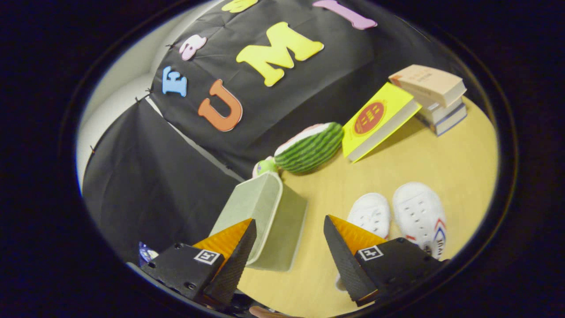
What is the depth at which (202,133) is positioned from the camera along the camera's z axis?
0.914m

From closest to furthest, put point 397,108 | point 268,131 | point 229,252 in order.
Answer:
1. point 229,252
2. point 397,108
3. point 268,131

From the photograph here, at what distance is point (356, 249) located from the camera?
71mm

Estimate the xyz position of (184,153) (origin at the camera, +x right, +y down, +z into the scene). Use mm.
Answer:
(-786, -63, 890)

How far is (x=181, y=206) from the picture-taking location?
2.429 ft

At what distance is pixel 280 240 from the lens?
264 millimetres

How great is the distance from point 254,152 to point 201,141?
490mm

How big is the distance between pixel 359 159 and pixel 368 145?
2.74 inches

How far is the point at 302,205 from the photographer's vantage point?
36.5 centimetres

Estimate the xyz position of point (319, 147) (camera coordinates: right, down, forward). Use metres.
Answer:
(0.103, -0.048, 0.434)

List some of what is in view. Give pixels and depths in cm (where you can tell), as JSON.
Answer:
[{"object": "wooden table", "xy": [441, 163]}, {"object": "watermelon plush", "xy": [311, 147], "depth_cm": 43.8}, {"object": "small green toy", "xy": [265, 166], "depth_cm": 60.8}, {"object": "yellow book", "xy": [379, 119], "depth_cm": 30.6}, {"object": "pale grey-green storage box", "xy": [282, 229], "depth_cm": 28.1}]

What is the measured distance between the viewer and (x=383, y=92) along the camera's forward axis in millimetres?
316

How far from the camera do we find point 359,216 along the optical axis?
0.736ft

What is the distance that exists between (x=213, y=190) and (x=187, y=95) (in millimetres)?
837

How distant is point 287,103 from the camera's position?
0.635m

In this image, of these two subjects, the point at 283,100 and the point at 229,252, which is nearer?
the point at 229,252

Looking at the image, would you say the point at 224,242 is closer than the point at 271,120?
Yes

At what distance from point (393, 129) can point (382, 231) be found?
10.90 inches
